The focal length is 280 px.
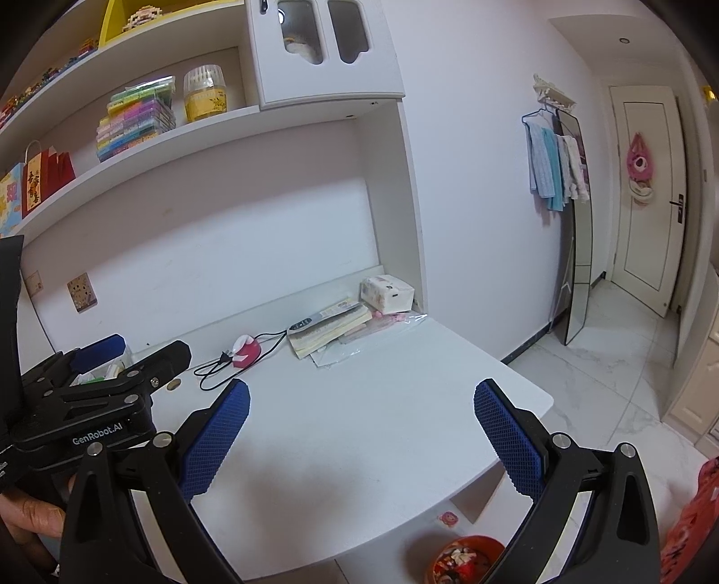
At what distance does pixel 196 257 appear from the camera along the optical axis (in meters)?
0.58

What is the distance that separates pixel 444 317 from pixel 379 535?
0.88 m

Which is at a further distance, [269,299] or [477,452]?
[269,299]

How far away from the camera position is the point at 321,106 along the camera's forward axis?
0.43 metres

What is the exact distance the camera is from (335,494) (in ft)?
1.06

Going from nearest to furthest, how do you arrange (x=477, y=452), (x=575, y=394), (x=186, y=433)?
(x=186, y=433) → (x=477, y=452) → (x=575, y=394)

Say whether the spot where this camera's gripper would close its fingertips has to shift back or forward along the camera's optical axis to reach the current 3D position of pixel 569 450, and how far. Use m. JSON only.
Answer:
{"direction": "back", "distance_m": 0.069}

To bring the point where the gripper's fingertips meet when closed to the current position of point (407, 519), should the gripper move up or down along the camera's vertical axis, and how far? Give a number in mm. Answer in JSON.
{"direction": "down", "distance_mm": 241}

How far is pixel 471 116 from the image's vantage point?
774 millimetres

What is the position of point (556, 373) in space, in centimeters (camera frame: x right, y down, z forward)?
(113.6, 39.7, 125.4)

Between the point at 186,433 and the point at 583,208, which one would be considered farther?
the point at 583,208

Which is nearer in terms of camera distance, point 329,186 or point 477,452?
point 477,452

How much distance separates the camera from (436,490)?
304 millimetres

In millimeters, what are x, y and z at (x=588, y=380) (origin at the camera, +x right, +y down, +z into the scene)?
(1304, 429, 1124)

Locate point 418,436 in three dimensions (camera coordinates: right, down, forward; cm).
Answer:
(9.4, 20.7, 39.4)

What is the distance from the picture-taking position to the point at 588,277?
1.36m

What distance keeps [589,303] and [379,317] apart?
2149 millimetres

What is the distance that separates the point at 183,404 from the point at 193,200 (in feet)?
1.57

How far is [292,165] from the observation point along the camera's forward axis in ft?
1.99

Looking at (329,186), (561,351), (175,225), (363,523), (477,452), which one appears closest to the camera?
(363,523)

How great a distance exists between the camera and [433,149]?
0.77 metres

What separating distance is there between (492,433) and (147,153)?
59.3cm

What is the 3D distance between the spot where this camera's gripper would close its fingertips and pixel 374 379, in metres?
0.42

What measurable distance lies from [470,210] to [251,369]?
2.913 ft

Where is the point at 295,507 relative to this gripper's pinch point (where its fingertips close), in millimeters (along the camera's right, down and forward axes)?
(-91, 250, 177)

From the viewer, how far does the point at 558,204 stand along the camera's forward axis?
3.326ft

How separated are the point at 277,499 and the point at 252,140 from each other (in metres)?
0.73
